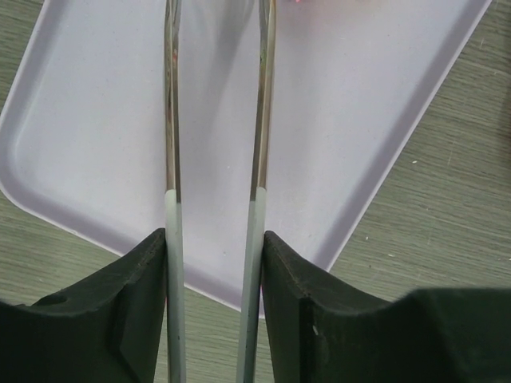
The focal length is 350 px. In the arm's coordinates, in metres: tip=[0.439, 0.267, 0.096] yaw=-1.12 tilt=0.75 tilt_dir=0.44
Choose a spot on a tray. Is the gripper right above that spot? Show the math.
Tray: at (85, 144)
Where the gripper would land: (213, 209)
Error right in the picture ≈ -0.080 m
Error up in the picture ≈ 0.042 m
Picture right, in the arm's axes = (cos(yaw), sin(yaw)) = (cos(-1.12), sin(-1.12)) = (0.436, -0.900)
Picture up, in the arm's axes = (-sin(yaw), cos(yaw)) = (0.900, 0.436)
Move = error right × picture right + error up × picture up = -0.080 × (0.436, -0.900) + 0.042 × (0.900, 0.436) = (0.003, 0.090) m
New position = tip + move = (0.439, 0.267) + (0.003, 0.090) = (0.442, 0.357) m
Length of the move = √(0.003² + 0.090²) = 0.090 m
Lined up (within 0.02 m)? 0.090 ≥ 0.02, so no
